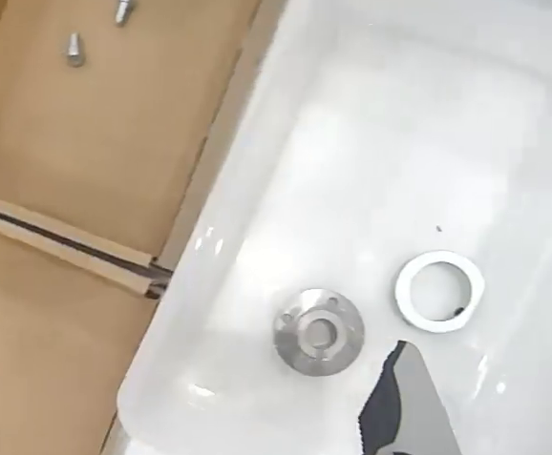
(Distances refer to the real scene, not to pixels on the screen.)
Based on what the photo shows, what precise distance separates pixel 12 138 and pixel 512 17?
13.61 inches

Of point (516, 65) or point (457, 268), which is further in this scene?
point (516, 65)

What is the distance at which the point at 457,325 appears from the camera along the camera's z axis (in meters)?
0.304

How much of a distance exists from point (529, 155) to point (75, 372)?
327mm

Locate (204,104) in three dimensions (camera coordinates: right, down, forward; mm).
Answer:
(-49, -84, 332)

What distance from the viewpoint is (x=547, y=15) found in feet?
1.041

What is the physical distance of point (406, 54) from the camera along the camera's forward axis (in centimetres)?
34.4

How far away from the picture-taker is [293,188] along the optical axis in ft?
1.069

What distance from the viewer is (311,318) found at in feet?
0.946

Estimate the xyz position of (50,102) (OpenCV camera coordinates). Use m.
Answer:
(-0.165, -0.096, 0.332)

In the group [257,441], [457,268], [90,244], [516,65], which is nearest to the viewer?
[90,244]

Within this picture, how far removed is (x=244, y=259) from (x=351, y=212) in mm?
75

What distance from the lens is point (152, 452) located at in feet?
0.934

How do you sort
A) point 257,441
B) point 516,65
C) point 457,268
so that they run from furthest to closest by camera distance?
1. point 516,65
2. point 457,268
3. point 257,441

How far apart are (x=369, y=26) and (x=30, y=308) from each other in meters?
0.301

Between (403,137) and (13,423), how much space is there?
0.336 metres

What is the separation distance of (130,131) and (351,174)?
15.4 cm

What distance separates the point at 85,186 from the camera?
321mm

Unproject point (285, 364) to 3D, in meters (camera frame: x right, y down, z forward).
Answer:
(0.008, 0.090, 0.304)

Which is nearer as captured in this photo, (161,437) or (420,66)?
(161,437)

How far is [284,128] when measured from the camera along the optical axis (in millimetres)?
332

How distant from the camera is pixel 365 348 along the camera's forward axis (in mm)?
308

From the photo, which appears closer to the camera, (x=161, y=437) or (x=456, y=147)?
(x=161, y=437)
